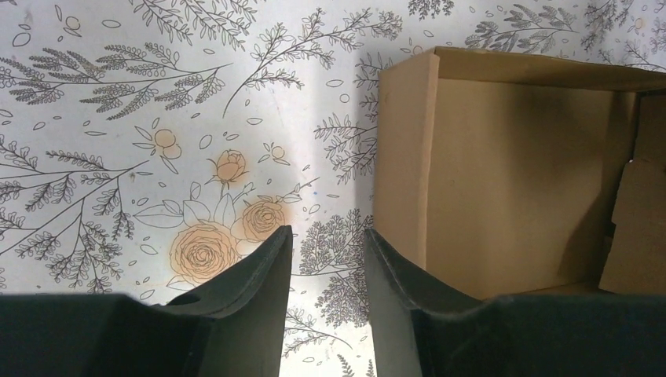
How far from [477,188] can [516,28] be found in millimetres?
124

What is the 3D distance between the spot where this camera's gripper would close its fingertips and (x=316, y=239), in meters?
0.080

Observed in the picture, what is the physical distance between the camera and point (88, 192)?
0.180 meters

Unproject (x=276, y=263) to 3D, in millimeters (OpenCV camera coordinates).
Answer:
(-18, 22, 103)

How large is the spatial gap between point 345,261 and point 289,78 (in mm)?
126

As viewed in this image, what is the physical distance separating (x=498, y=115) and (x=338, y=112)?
131 millimetres

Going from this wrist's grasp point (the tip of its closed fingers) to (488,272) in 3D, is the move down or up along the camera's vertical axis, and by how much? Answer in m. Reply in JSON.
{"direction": "down", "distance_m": 0.049}

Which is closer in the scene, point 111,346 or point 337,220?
point 111,346

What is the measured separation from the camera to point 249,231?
21.2 centimetres

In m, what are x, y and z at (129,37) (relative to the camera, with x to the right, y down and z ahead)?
(-0.107, -0.081, 0.174)

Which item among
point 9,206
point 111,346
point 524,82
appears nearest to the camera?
point 111,346

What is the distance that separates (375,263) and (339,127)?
129 millimetres

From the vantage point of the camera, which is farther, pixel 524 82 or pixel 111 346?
pixel 524 82

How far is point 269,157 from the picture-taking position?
20.8cm

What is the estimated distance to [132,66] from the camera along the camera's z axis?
176mm

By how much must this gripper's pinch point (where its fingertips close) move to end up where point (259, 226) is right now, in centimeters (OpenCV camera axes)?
(-4.5, 0.3, 6.4)

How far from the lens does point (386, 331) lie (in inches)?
3.43

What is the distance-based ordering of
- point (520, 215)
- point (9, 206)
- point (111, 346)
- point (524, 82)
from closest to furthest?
point (111, 346), point (9, 206), point (524, 82), point (520, 215)

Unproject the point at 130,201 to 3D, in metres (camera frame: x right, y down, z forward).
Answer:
(-0.114, 0.005, 0.187)

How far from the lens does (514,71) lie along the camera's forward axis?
217mm

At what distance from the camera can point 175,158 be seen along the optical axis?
19.1cm

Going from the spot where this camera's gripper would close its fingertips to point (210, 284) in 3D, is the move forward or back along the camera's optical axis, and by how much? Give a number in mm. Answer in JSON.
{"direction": "back", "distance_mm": 65}

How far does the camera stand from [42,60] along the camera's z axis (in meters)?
0.164

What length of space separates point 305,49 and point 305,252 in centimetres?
12.9

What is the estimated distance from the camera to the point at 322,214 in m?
0.226

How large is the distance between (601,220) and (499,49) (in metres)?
0.195

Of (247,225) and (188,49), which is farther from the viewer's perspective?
(247,225)
